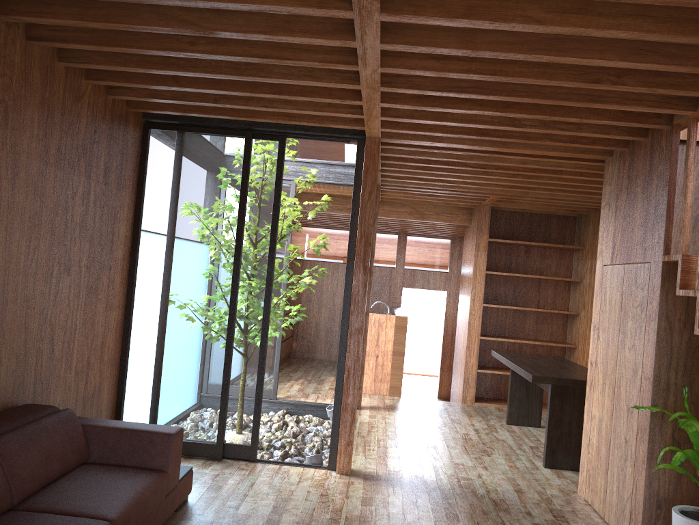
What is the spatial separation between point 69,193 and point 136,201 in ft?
2.87

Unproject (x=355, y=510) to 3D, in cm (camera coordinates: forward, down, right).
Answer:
(348, 140, -2)

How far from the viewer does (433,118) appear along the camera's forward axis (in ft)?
11.8

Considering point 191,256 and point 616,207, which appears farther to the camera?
point 191,256

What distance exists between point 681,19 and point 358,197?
2363 millimetres

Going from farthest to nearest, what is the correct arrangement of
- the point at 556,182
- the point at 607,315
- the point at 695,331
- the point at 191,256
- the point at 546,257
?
the point at 546,257
the point at 556,182
the point at 191,256
the point at 607,315
the point at 695,331

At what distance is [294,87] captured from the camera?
3344mm

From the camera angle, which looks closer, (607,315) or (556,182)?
(607,315)

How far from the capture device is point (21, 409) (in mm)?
2879

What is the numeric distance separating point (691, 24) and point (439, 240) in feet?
24.4

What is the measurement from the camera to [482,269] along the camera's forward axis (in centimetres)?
699

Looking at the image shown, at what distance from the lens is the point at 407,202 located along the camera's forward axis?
7.29 m

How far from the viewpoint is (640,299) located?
3430 millimetres

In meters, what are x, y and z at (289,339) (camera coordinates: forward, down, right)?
(9.14, 1.11, -1.05)

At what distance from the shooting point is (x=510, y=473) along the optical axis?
4452 millimetres

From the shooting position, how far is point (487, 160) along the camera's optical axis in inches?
182

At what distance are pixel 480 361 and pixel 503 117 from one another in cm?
433

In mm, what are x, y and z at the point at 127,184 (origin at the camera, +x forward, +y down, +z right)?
(4050, -542, -1553)

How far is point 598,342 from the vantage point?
4.01 metres

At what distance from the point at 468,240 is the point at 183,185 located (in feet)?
13.9

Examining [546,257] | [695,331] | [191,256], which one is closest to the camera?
[695,331]

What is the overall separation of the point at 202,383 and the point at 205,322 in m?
0.42

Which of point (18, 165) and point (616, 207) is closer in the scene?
point (18, 165)
